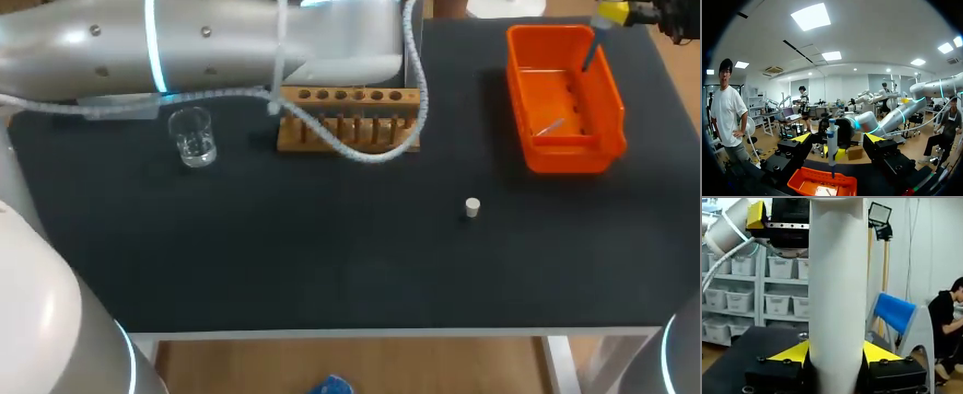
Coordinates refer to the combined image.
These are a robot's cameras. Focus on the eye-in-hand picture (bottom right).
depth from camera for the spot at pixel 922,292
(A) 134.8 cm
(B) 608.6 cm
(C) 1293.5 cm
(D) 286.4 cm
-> (D)
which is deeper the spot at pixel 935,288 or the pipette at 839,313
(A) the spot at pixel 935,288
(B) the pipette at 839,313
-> (A)
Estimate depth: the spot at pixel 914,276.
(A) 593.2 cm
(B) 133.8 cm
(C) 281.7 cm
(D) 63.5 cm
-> (C)
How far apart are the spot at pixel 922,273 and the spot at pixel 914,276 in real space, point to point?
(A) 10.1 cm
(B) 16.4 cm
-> (B)
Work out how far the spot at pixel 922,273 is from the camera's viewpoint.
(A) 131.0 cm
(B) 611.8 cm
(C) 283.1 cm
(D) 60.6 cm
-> (C)
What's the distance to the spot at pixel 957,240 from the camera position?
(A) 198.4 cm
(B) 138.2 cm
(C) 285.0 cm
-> (C)
